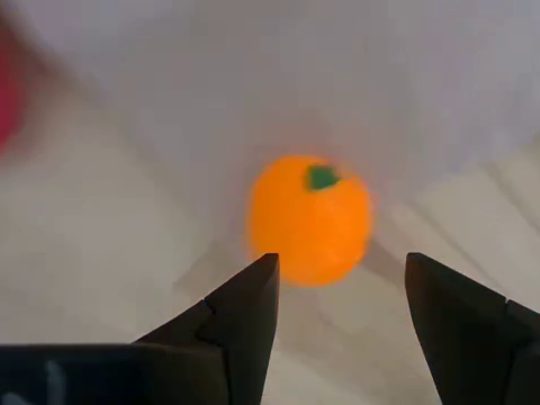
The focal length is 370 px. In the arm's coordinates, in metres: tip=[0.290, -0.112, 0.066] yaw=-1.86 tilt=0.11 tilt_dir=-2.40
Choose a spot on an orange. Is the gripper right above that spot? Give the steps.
Orange: at (309, 203)
Going straight down, the gripper lands at: (332, 217)
Error right in the picture ≈ -0.008 m
Error up in the picture ≈ 0.005 m
Picture right, in the arm's axes = (cos(yaw), sin(yaw)) = (cos(-1.86), sin(-1.86)) = (-0.285, -0.958)
Picture up, in the arm's axes = (-sin(yaw), cos(yaw)) = (0.958, -0.285)
Move = error right × picture right + error up × picture up = -0.008 × (-0.285, -0.958) + 0.005 × (0.958, -0.285) = (0.007, 0.006) m
Goal = tip + move = (0.290, -0.112) + (0.007, 0.006) = (0.297, -0.106) m
Length of the move = √(0.007² + 0.006²) = 0.009 m
Lined up (within 0.02 m)? 0.009 < 0.02, so yes
